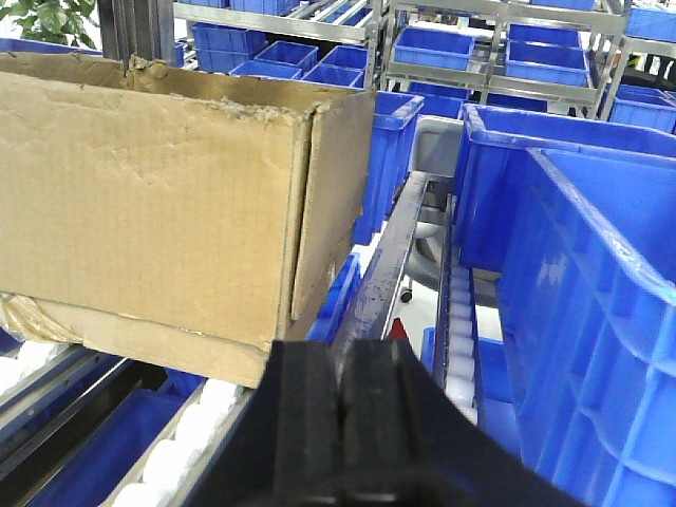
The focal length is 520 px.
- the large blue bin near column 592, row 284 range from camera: 272 millimeters
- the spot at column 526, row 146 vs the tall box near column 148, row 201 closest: the tall box near column 148, row 201
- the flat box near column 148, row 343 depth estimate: 380 millimeters
